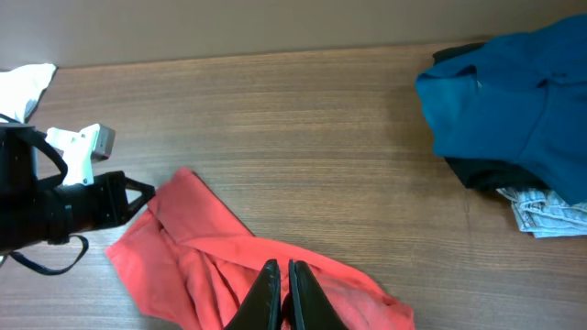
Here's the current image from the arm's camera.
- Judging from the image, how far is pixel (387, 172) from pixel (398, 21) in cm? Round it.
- Best guess: 26 cm.
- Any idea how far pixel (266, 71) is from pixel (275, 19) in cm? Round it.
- approx 9 cm
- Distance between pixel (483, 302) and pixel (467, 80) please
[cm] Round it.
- About 27 cm.
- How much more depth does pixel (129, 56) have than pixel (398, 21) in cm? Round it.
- Pixel (129, 56) is farther by 10 cm.
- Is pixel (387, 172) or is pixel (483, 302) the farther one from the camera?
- Pixel (387, 172) is deeper.
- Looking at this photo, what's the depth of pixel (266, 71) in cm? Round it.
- Close to 55 cm.
